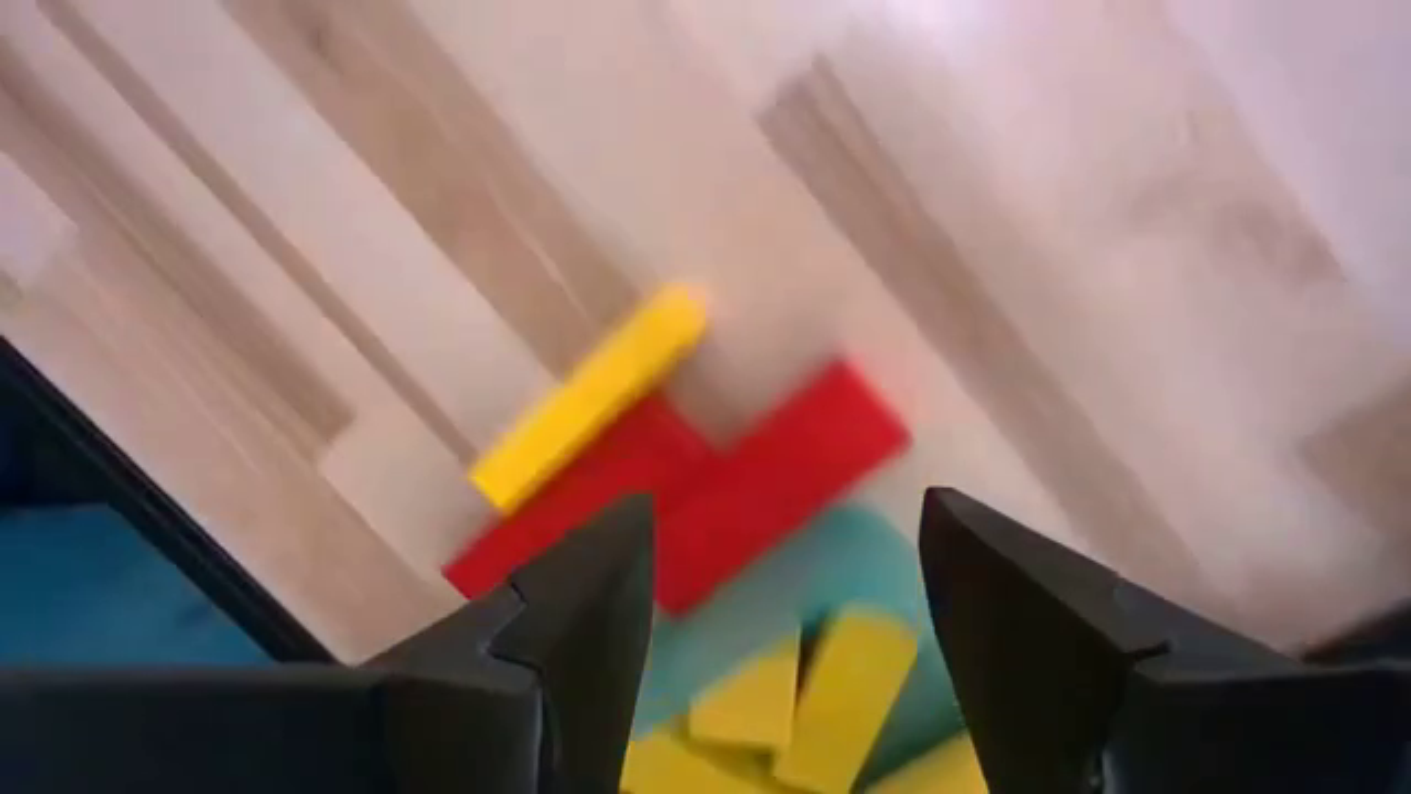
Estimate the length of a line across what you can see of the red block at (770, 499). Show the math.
True size: about 3.0 cm
Edge pixels: (730, 445), (793, 531)
Size in pixels = sqrt((793 - 730)^2 + (531 - 445)^2) = 107 px
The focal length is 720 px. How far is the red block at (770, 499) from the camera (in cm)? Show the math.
Depth = focal length * true size / size in pixels = 720 * 3.0 / 107 = 20.2 cm
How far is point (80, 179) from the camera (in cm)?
21.4
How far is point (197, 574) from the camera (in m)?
0.255
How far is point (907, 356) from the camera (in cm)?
19.5
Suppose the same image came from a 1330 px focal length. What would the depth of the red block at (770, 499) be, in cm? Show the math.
Depth = focal length * true size / size in pixels = 1330 * 3.0 / 107 = 37.3 cm
